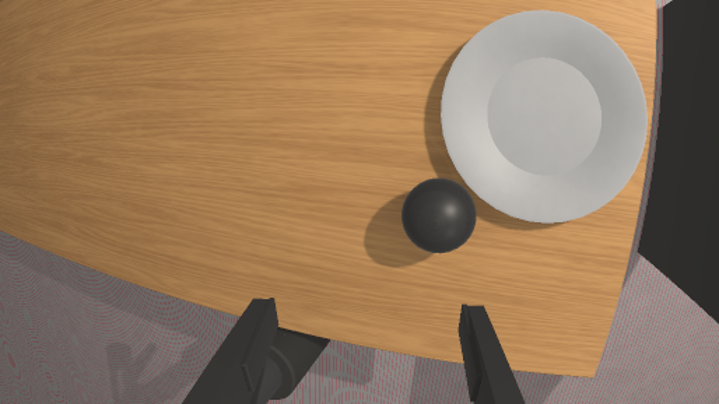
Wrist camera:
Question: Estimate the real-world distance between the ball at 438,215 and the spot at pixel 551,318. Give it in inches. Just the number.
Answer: 7.0

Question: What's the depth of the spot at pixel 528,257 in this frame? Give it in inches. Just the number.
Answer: 14.5

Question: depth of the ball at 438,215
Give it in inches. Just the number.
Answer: 12.6

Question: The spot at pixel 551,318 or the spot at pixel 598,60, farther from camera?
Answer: spot at pixel 551,318

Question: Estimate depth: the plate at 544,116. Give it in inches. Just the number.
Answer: 13.3

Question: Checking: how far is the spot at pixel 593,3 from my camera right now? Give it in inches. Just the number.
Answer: 12.1

